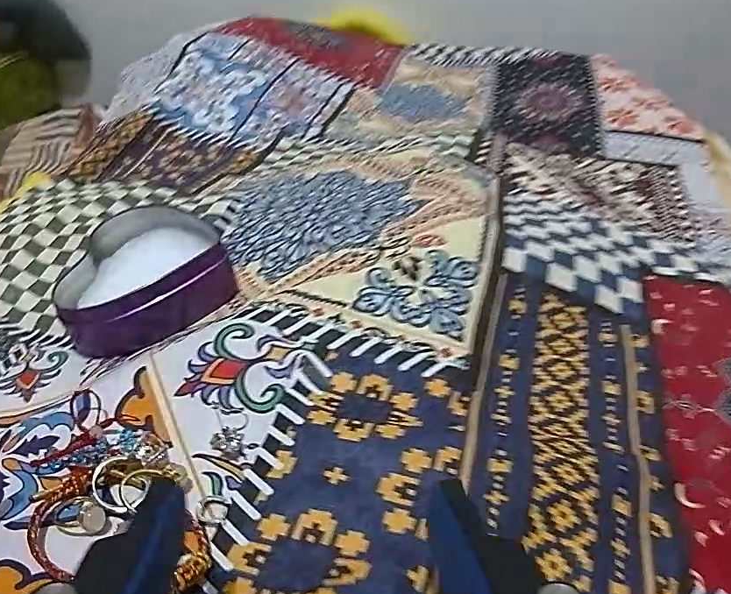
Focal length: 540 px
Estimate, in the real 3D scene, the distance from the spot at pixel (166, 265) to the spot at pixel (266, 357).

Estimated: 0.114 m.

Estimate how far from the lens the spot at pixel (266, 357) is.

Somewhere near 0.214 m.

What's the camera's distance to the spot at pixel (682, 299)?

Approximately 0.281 m.

